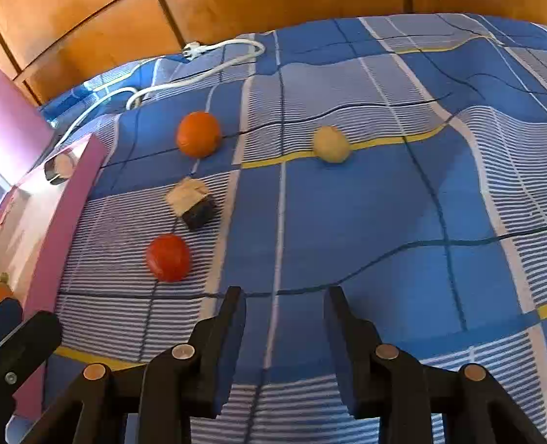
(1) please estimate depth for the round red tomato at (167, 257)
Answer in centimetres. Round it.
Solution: It's 16 centimetres away.
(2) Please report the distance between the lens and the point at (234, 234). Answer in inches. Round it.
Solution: It's roughly 7 inches from the lens.
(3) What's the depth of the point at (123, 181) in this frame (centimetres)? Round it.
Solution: It's roughly 27 centimetres from the lens.
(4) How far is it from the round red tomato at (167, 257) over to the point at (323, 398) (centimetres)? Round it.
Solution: About 11 centimetres.
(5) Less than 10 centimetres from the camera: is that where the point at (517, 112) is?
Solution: no
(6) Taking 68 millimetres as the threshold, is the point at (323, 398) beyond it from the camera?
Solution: yes
